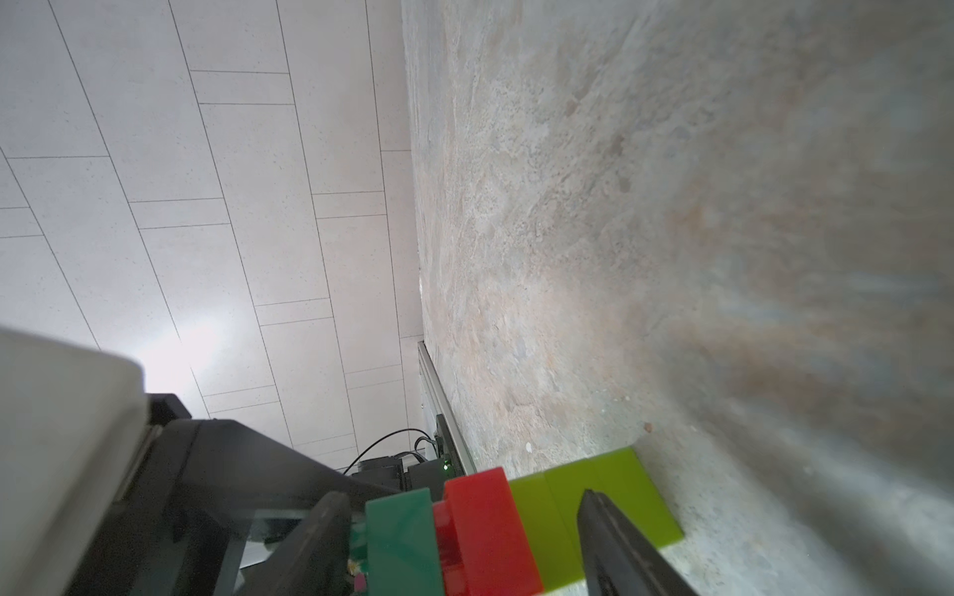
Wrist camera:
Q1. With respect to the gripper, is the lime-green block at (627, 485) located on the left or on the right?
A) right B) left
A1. A

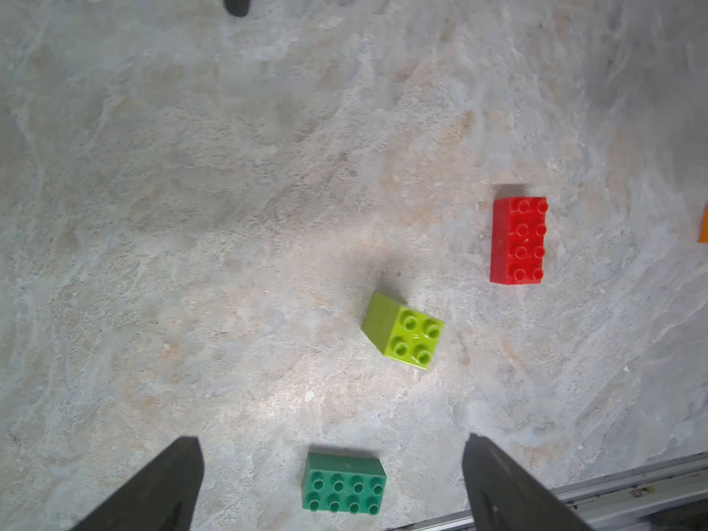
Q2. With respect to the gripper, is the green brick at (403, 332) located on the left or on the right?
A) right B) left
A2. A

